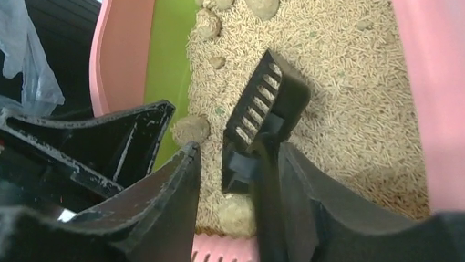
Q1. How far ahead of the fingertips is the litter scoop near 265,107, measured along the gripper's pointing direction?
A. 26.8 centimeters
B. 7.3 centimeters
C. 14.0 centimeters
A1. B.

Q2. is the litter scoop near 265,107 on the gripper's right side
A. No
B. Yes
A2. B.

